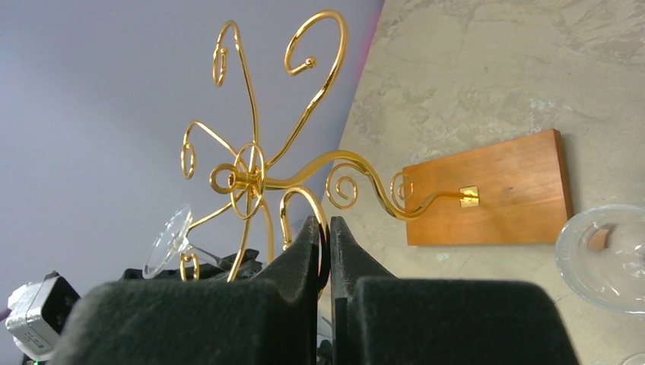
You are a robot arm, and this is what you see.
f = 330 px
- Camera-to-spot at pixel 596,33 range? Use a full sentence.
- From where the picture was taken, the spot at pixel 596,33 is about 35.2 cm away.
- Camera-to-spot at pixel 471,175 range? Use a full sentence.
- From where the picture was taken, the spot at pixel 471,175 is about 42.5 cm away.
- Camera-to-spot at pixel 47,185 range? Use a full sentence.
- From where the picture was taken, the spot at pixel 47,185 is about 50.4 cm away.
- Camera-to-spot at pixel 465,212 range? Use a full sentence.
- From where the picture was taken, the spot at pixel 465,212 is about 42.6 cm away.
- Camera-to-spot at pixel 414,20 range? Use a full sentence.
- From where the picture was taken, the spot at pixel 414,20 is about 57.6 cm away.
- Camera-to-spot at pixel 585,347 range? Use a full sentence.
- From where the picture was taken, the spot at pixel 585,347 is about 32.1 cm away.
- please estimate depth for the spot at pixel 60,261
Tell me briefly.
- The spot at pixel 60,261 sits 54.4 cm from the camera.
